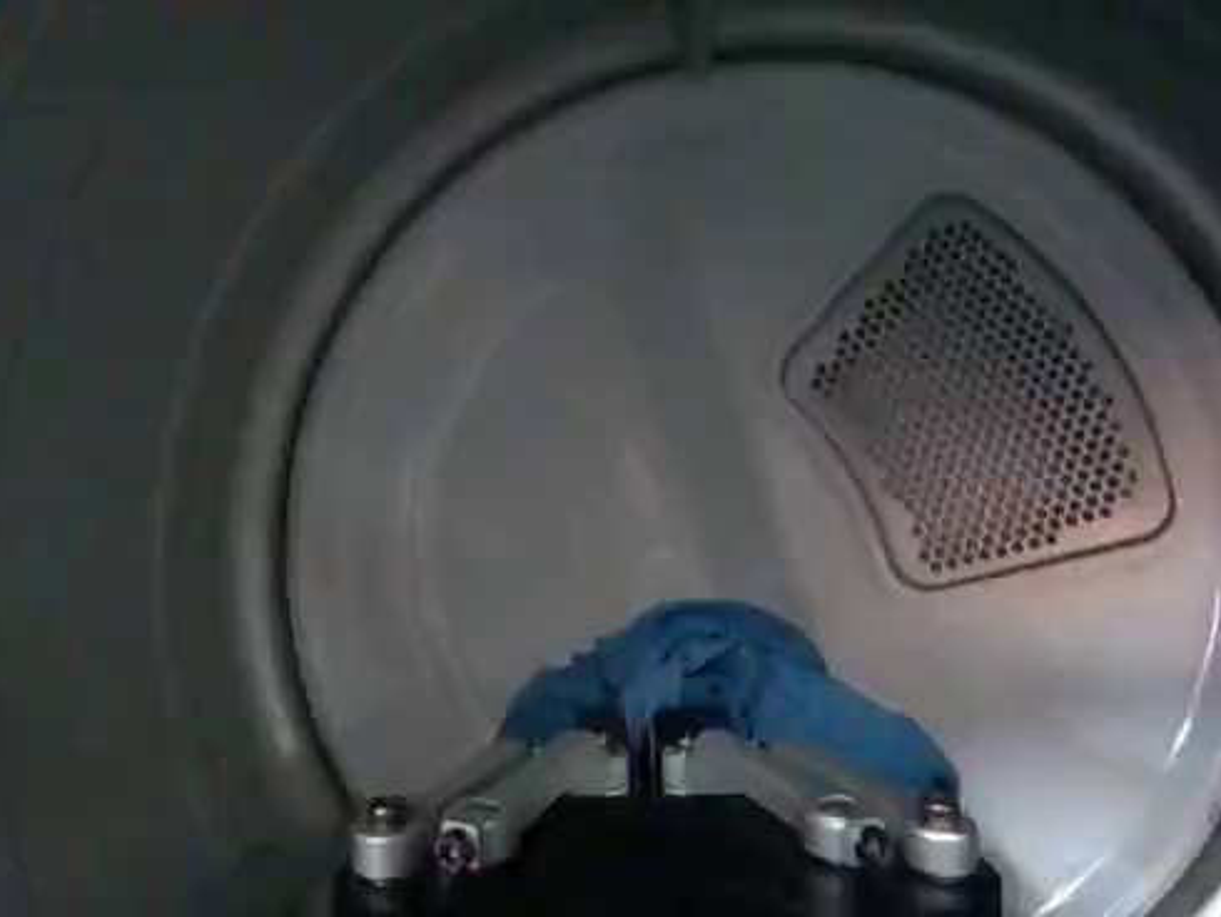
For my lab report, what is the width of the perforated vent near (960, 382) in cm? 15.9 cm
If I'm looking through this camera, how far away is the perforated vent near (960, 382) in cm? 49.1 cm
